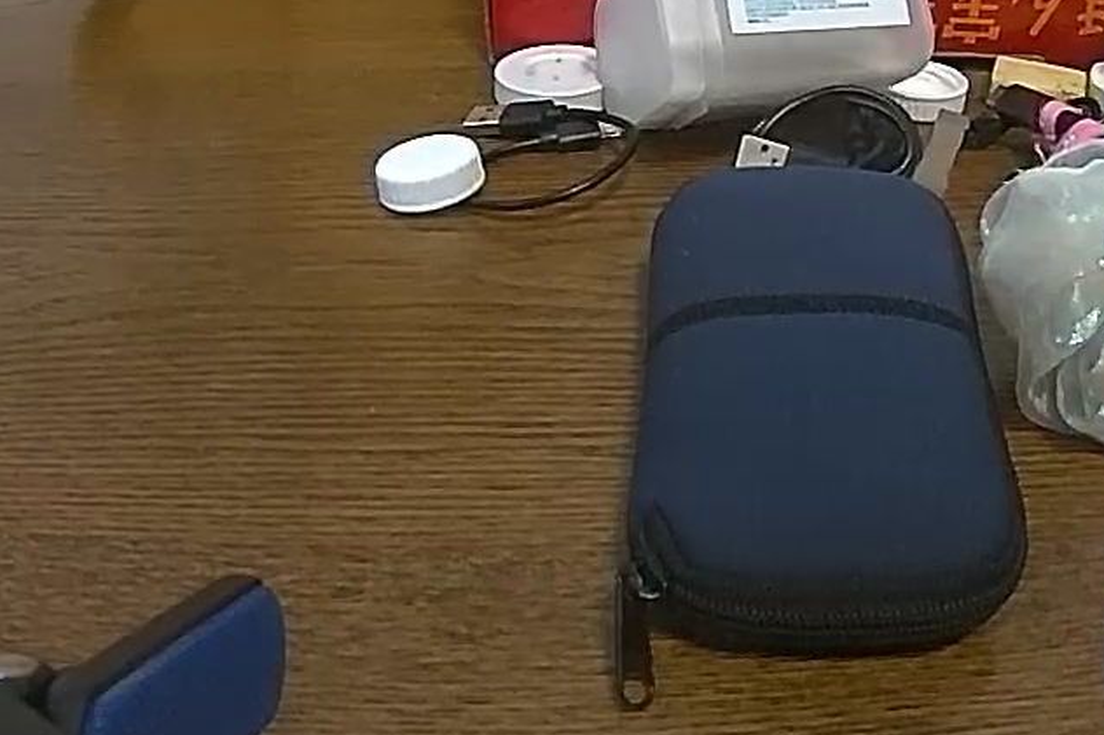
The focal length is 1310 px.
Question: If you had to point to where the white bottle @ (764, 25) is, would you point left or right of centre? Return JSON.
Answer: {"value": "right"}

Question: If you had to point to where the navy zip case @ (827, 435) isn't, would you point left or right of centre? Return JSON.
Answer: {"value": "left"}

